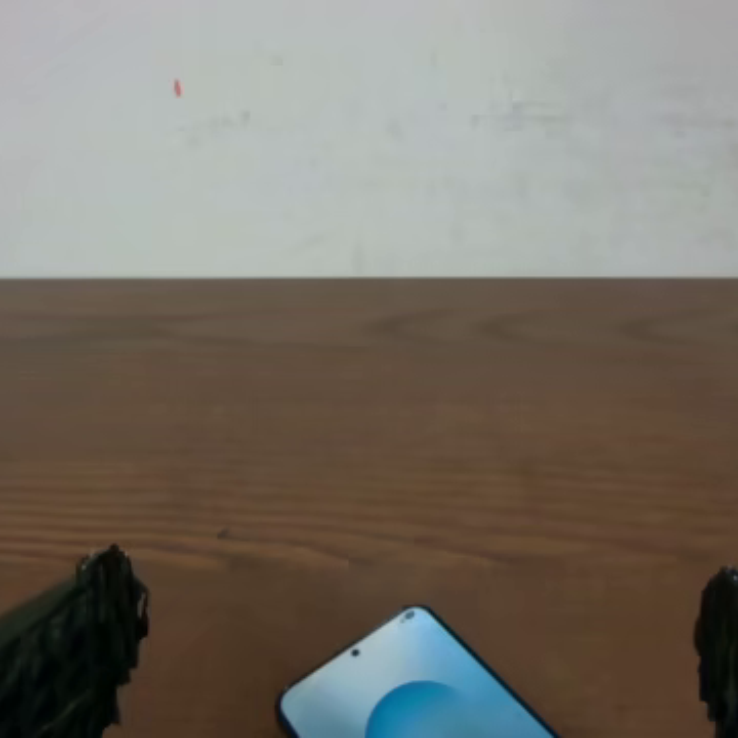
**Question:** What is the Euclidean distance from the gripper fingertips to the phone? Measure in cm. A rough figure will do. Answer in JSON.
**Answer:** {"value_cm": 19}

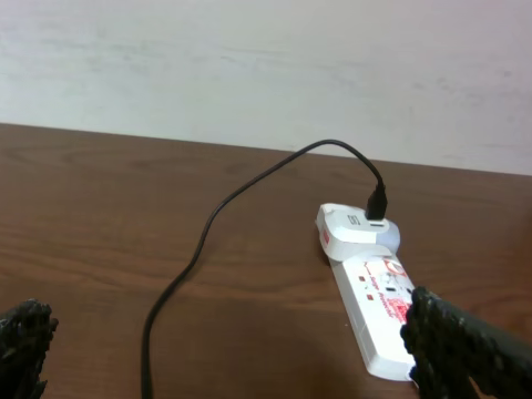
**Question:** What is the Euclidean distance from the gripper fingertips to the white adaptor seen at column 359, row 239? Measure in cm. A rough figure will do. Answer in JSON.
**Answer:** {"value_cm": 27}

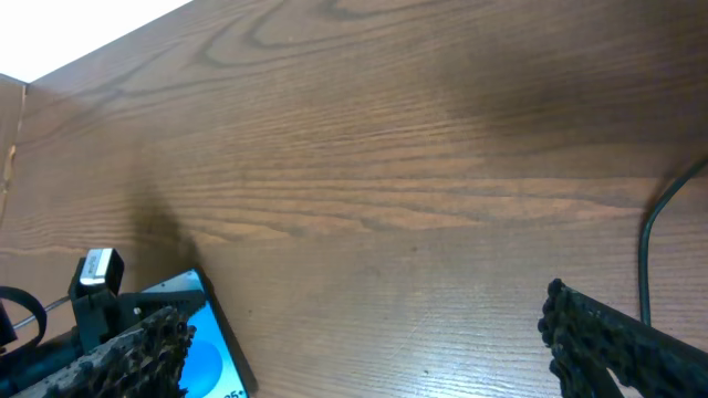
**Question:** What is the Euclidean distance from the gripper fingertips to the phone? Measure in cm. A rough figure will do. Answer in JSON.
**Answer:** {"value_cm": 33}

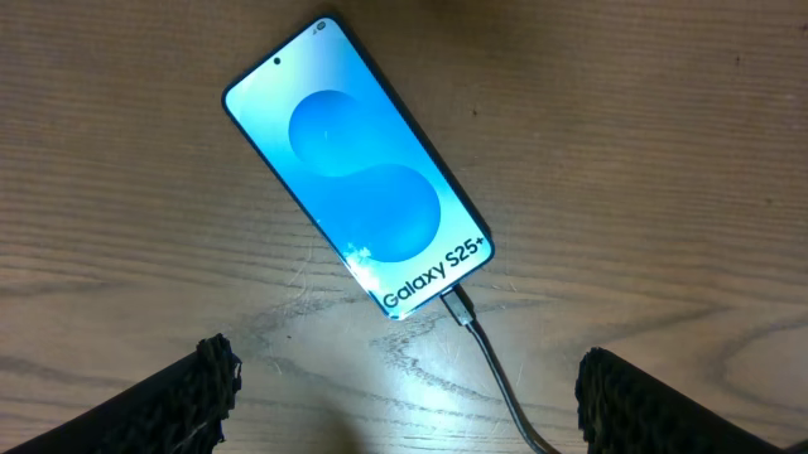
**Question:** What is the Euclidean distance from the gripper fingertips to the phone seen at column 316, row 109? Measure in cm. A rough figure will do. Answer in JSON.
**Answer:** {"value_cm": 16}

